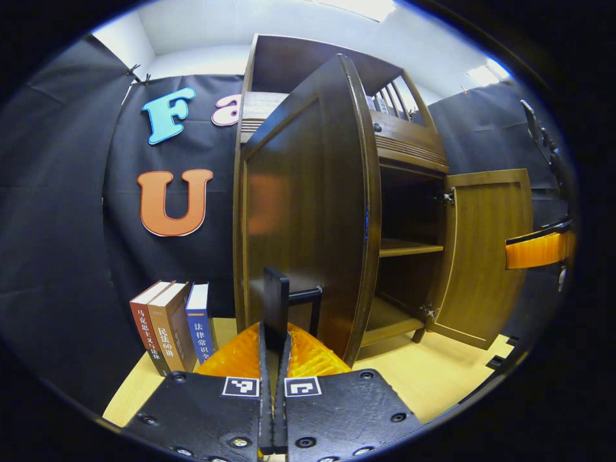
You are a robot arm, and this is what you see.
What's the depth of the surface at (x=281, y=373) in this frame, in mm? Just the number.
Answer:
72
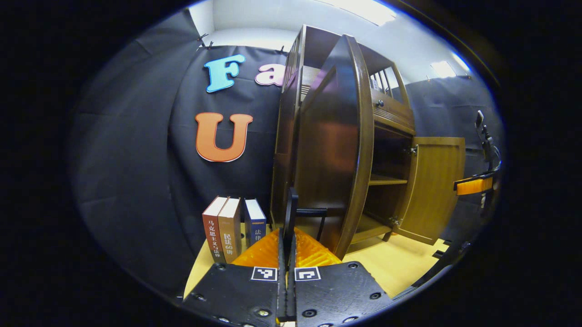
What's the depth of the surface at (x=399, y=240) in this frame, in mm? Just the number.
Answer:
492
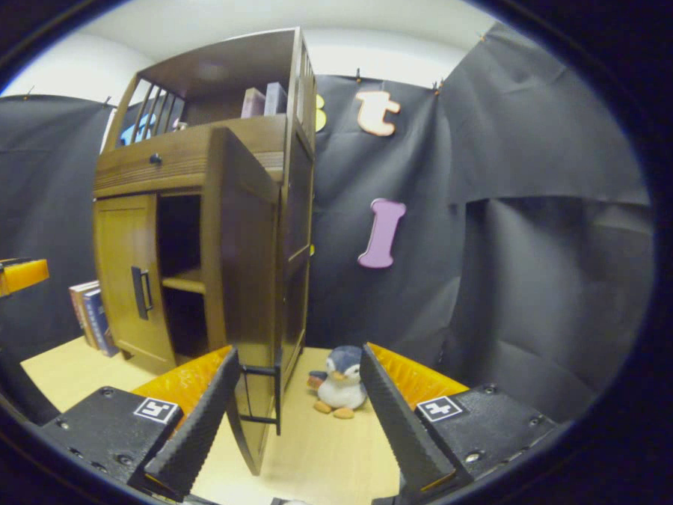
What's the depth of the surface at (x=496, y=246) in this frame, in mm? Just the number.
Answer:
653
